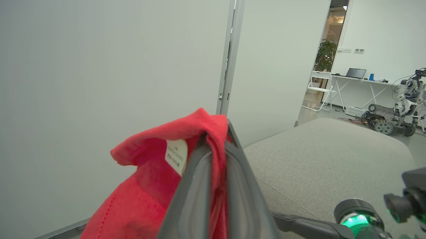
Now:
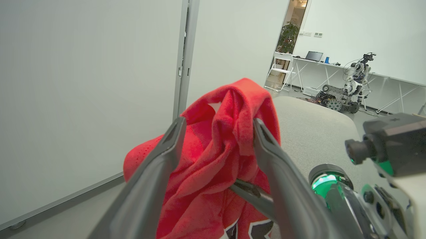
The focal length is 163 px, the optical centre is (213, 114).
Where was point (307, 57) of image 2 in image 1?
[347, 75]
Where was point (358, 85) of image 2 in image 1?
[411, 104]
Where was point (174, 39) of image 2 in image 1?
[217, 69]
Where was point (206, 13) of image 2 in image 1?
[245, 44]
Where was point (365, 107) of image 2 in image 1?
[423, 128]
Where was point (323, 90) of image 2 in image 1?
[369, 110]
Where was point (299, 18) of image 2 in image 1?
[336, 34]
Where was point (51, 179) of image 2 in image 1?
[112, 188]
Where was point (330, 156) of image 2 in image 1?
[380, 186]
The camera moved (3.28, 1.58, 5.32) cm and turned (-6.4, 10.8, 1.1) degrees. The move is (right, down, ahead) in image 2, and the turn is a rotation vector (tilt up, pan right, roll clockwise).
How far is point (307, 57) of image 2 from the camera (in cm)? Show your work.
Match in image 1: (347, 75)
Lens distortion: small
Corrected for the turn = (347, 75) rotated by (6.4, -10.8, -1.1) degrees = (304, 59)
Parallax in x = 304 - 307 = -3 px, too small to triangulate
Estimated depth ≈ 363.6 cm
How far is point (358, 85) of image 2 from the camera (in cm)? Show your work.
Match in image 1: (411, 104)
Lens distortion: too large to triangulate
Estimated depth ≈ 229.5 cm
